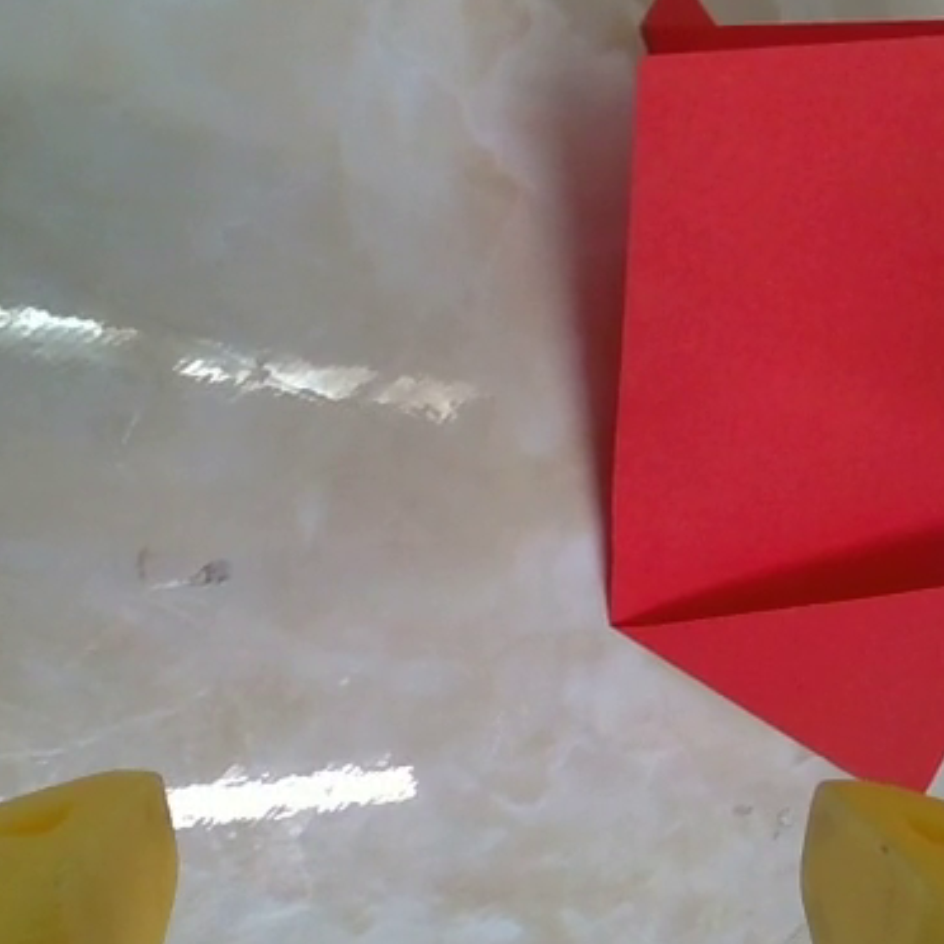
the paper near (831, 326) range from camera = 166 mm
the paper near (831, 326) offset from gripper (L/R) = right by 57 mm
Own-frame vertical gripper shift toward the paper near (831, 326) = up
